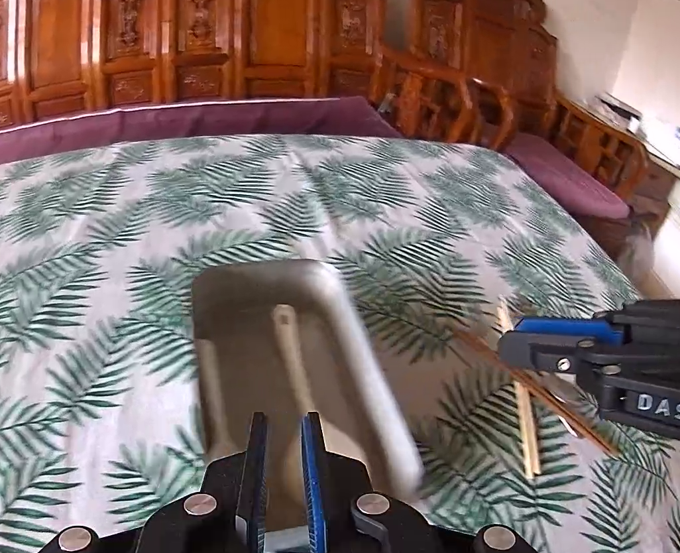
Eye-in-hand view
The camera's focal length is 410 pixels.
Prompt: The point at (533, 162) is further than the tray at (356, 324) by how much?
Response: roughly 821 mm

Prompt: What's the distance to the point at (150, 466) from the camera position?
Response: roughly 230 mm

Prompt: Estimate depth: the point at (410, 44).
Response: roughly 1257 mm

